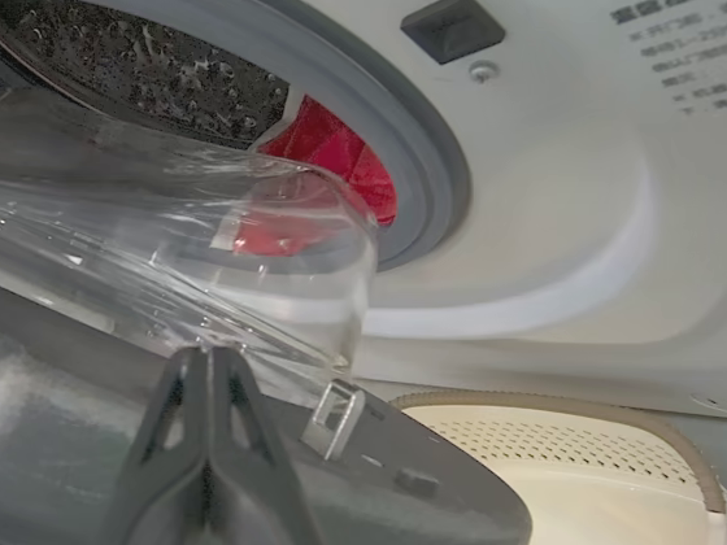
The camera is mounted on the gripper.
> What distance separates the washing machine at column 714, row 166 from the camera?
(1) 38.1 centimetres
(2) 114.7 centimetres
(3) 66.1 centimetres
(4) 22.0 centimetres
4
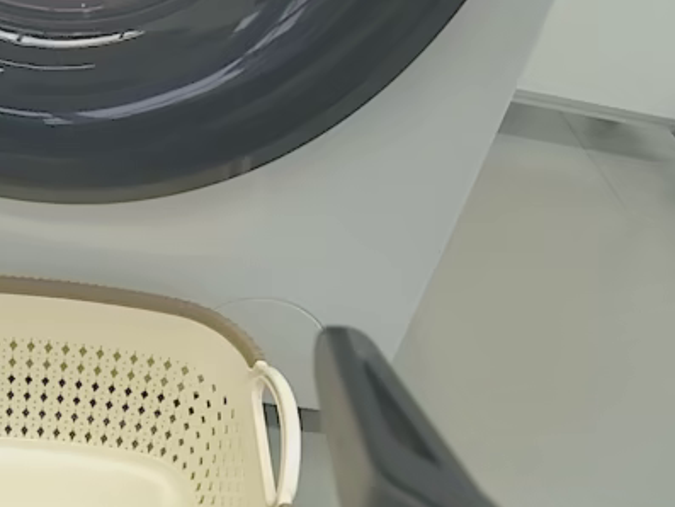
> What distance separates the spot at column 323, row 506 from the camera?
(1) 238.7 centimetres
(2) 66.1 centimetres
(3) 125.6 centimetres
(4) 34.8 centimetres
2
